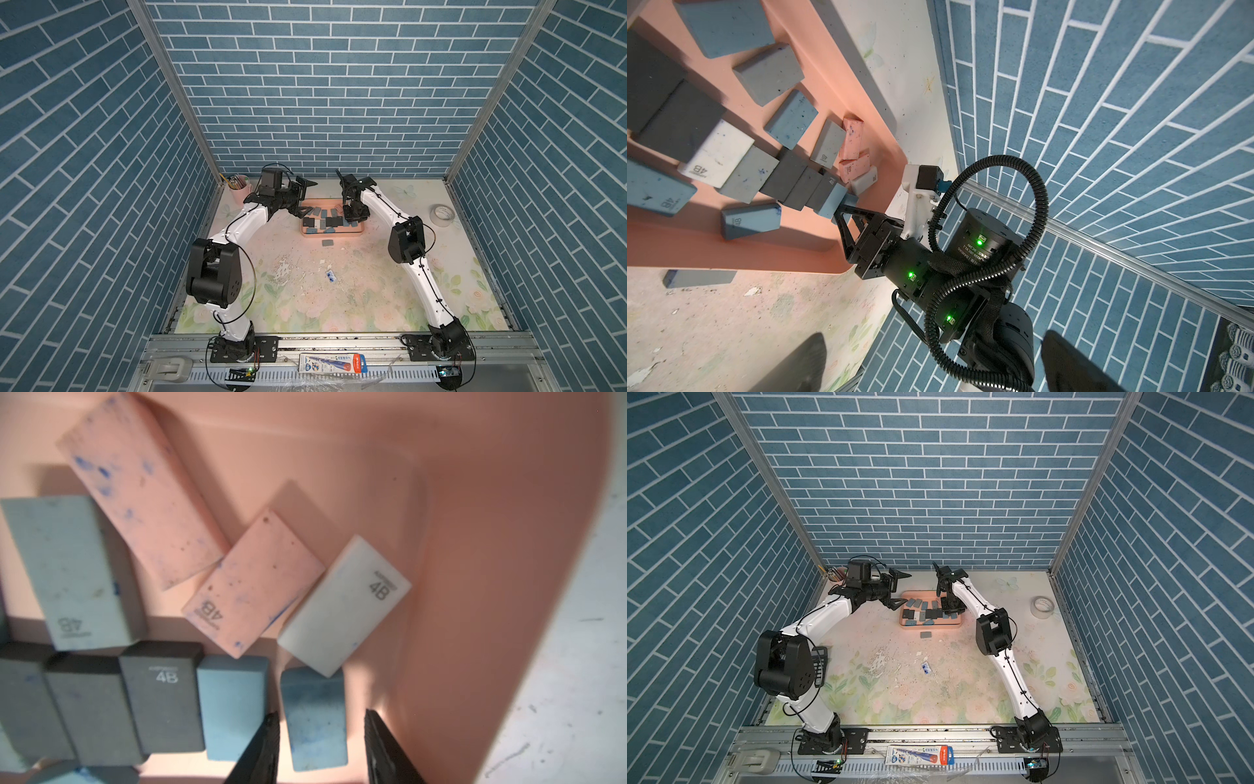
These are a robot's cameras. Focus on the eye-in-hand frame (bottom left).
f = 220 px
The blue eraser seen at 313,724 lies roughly 0.4 centimetres from the fingertips.
